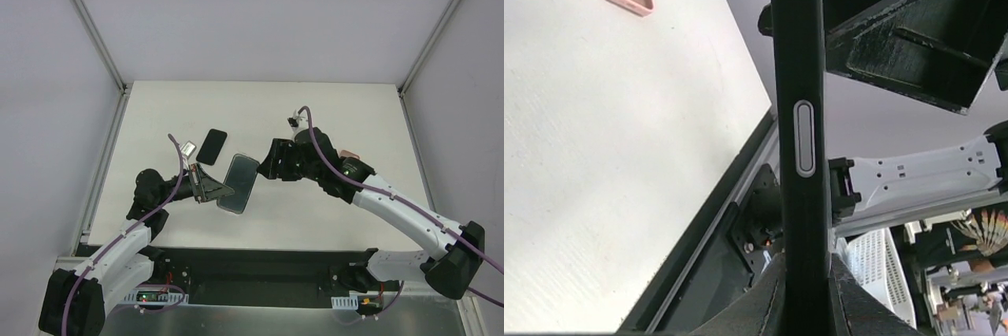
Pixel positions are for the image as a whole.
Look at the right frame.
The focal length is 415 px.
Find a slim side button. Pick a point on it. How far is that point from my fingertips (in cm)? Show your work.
Where the fingertips would meet: at (808, 260), depth ~ 14.9 cm
Slim side button: at (805, 138), depth ~ 10.7 cm
Ahead = object depth - fingertip depth = 10.7 - 14.9 = -4.2 cm
Right of the fingertips ~ -0.1 cm
Down from the fingertips ~ -3.6 cm
Total distance = sqrt(ahead**2 + right**2 + down**2) = sqrt((-4.2)**2 + (-0.1)**2 + (-3.6)**2) = 5.5 cm
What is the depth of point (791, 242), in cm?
11.2
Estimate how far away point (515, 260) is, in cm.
26.4
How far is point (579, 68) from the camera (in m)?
0.353
